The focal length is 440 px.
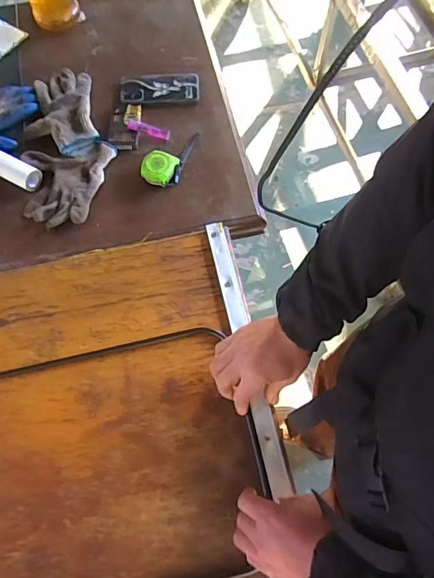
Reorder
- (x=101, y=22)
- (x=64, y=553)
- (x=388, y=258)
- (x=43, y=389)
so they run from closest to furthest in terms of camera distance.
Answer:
1. (x=388, y=258)
2. (x=64, y=553)
3. (x=43, y=389)
4. (x=101, y=22)

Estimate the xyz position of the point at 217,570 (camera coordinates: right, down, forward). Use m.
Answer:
(0.000, 0.367, 0.571)

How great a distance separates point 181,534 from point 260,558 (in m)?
0.126

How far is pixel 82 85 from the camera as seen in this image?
2.831ft

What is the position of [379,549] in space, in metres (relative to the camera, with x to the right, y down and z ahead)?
(0.142, 0.226, 0.381)

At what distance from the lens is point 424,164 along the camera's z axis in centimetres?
38.6

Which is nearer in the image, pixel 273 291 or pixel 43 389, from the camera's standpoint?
pixel 43 389

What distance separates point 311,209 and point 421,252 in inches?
54.06

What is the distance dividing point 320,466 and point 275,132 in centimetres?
124.3

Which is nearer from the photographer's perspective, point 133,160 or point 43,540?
point 43,540

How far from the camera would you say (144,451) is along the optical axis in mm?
627

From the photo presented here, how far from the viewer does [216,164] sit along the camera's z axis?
796mm

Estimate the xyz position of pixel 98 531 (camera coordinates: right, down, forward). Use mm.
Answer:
(-158, 325, 587)

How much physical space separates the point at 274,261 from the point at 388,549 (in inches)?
48.31

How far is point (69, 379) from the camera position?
66.5 cm

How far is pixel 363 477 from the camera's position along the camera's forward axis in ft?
1.327

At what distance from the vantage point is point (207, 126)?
33.27 inches

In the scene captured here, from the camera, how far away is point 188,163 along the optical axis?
80.9cm

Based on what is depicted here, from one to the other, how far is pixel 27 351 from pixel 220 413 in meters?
0.316

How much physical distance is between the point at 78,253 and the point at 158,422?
313mm

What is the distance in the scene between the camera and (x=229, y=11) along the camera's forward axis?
2001 mm

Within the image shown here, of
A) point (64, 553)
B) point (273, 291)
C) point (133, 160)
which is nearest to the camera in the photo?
point (64, 553)

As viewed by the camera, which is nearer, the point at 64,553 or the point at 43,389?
the point at 64,553
